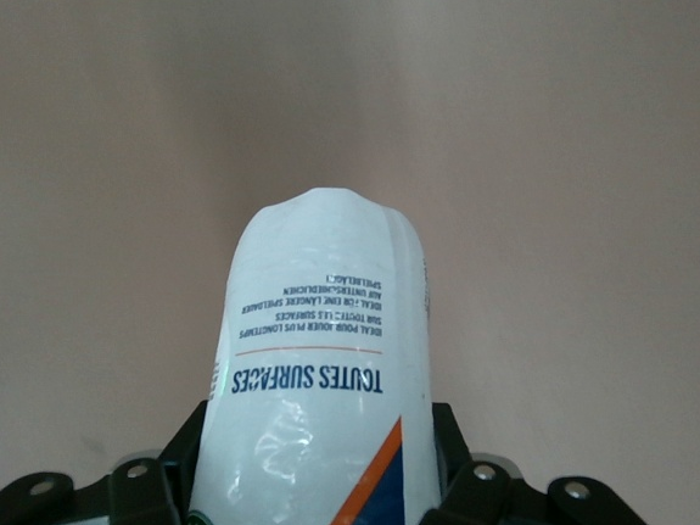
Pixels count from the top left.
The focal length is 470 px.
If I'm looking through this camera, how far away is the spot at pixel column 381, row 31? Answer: Roughly 11 inches.
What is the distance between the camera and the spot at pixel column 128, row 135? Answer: Roughly 13 inches.
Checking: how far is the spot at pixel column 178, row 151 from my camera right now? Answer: Roughly 13 inches.
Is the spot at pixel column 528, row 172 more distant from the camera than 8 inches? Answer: Yes.
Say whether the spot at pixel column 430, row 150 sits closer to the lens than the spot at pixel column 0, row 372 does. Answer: Yes.
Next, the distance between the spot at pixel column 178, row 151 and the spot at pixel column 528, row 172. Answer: Roughly 9 inches.
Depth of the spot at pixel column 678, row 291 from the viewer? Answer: Roughly 12 inches.
